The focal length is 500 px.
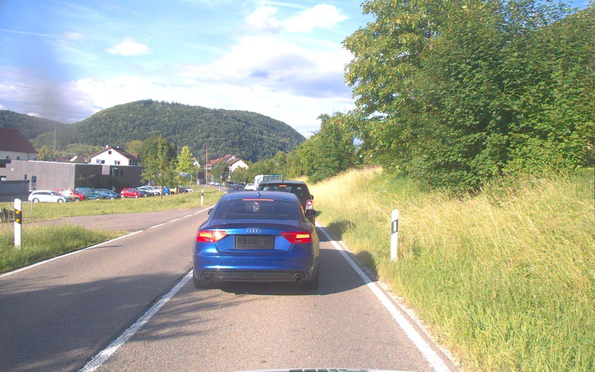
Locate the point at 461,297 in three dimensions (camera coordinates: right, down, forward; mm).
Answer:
(1964, 1348, 6168)

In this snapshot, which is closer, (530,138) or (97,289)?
(97,289)

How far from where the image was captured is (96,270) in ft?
28.3

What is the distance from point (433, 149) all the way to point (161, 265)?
36.3 ft

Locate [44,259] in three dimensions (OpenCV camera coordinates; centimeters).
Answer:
(-497, 141, 964)

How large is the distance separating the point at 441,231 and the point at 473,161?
664 centimetres

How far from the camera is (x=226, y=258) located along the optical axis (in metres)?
6.47

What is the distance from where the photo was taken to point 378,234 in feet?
44.5

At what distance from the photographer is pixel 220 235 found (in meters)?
6.98

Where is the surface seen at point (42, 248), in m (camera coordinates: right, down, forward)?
(-5.19, 1.25, 9.99)

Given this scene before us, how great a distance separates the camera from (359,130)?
2799 cm

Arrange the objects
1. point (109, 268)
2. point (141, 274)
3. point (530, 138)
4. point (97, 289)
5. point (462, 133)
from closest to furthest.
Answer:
point (97, 289) → point (141, 274) → point (109, 268) → point (530, 138) → point (462, 133)

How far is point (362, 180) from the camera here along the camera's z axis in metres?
40.2

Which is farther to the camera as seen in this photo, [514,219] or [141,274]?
[514,219]

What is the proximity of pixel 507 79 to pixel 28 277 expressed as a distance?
14437mm

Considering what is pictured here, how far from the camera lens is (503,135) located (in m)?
16.4

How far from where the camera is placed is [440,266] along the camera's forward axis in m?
8.22

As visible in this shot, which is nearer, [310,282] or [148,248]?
[310,282]

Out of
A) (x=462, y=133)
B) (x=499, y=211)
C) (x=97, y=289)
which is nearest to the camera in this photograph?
(x=97, y=289)

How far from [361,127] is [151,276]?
18875mm

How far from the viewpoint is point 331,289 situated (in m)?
7.00

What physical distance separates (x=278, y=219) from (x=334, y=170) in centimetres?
5099

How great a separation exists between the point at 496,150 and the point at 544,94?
7.90 feet
